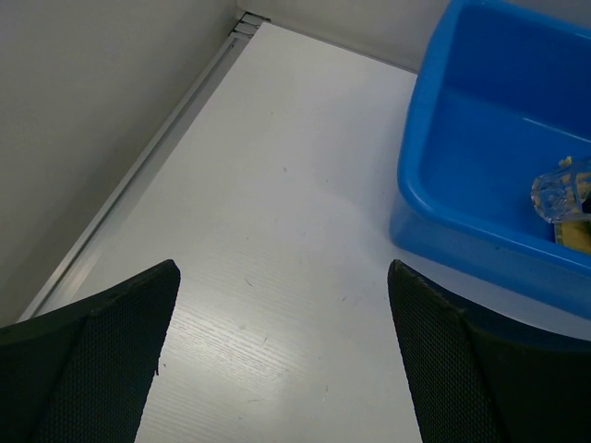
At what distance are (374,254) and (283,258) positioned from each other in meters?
0.115

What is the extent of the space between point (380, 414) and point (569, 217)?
0.320m

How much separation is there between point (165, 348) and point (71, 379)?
0.337 metres

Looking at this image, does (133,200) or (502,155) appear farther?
(502,155)

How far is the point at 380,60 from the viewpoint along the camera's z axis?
2.078 feet

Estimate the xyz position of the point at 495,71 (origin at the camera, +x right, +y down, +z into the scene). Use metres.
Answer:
(0.301, -0.231, 0.540)

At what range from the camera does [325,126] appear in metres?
0.543

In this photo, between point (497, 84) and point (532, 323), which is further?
point (497, 84)

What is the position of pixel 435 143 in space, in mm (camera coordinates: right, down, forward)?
(212, -123, 547)

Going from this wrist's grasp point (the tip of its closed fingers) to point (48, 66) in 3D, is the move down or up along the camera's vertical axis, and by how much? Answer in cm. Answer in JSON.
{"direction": "up", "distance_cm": 17.3}

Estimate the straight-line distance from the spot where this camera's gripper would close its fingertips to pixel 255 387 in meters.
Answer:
0.279

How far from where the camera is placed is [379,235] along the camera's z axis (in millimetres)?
472

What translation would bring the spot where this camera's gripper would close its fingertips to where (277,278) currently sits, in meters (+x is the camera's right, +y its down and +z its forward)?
(-0.015, 0.047, 0.284)

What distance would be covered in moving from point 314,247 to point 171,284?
1.062ft

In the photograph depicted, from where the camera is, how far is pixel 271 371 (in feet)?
1.272

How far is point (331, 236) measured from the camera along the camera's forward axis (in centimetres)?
46.4

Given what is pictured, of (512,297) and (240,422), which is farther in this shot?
(512,297)

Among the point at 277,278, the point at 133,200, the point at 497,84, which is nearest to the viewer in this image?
the point at 277,278

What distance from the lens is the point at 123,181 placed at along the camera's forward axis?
1.587 ft

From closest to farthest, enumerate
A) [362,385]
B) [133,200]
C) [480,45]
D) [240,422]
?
[240,422]
[362,385]
[133,200]
[480,45]

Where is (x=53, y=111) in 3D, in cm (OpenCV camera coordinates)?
(-25.6, -12.0, 37.9)

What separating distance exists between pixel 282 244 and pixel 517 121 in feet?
1.448

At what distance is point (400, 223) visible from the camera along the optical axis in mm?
421

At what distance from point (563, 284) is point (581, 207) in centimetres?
9.9

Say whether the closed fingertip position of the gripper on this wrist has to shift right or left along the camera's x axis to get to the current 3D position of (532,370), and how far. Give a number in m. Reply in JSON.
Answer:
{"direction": "right", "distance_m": 0.044}

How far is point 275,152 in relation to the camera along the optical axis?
513 millimetres

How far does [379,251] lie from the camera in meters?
0.462
